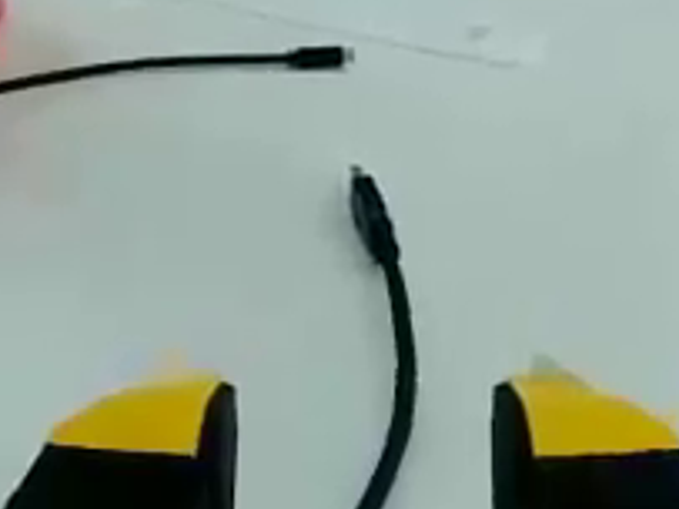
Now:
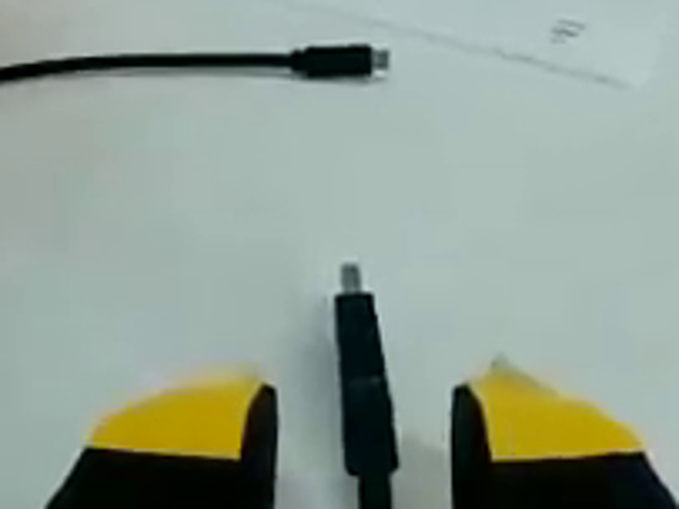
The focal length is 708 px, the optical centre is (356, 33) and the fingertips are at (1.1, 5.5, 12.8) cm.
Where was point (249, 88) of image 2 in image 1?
[257, 78]
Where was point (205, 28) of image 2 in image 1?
[212, 38]
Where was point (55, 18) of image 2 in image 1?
[83, 32]
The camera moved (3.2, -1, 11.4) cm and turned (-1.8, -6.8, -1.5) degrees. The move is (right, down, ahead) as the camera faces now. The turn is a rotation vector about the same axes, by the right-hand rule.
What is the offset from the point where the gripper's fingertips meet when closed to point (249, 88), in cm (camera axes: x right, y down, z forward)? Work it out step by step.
Same point in image 1: (257, 78)
Lens distortion: small
Corrected for the turn = (257, 78) rotated by (1.8, 6.8, 1.5) degrees = (341, 54)
Parallax in x = 341 - 249 = 92 px
Pixels from centre = 341 - 356 = -15 px
Depth = (focal length · move right - pixels from centre · move ahead) / parallax = (708 · 3.2 - (-15) · 11.4) / 92 = (2265.6 - (-171)) / 92 = 2436.6 / 92 = 26.5 cm
Right of the camera = (x - centre x) · depth / focal length = (249 - 356) · 26.5 / 708 = -4.0 cm
Down from the camera = (y - centre y) · depth / focal length = (88 - 33) · 26.5 / 708 = 2.1 cm
Offset = (right, down, depth) - fingertips = (-4.0, 2.1, 26.5) - (1.1, 5.5, 12.8) = (-5.1, -3.4, 13.7) cm
Between the fingers? no
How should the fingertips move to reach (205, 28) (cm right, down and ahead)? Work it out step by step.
Same point in image 1: (212, 38)
Lens distortion: small
Corrected for the turn = (212, 38) rotated by (1.8, 6.8, 1.5) degrees = (298, 13)
Parallax in x = 298 - 205 = 93 px
Pixels from centre = 298 - 356 = -58 px
Depth = (focal length · move right - pixels from centre · move ahead) / parallax = (708 · 3.2 - (-58) · 11.4) / 93 = (2265.6 - (-661.2)) / 93 = 2926.8 / 93 = 31.5 cm
Right of the camera = (x - centre x) · depth / focal length = (205 - 356) · 31.5 / 708 = -6.7 cm
Down from the camera = (y - centre y) · depth / focal length = (28 - 33) · 31.5 / 708 = -0.2 cm
Offset = (right, down, depth) - fingertips = (-6.7, -0.2, 31.5) - (1.1, 5.5, 12.8) = (-7.8, -5.7, 18.7) cm
Between the fingers? no
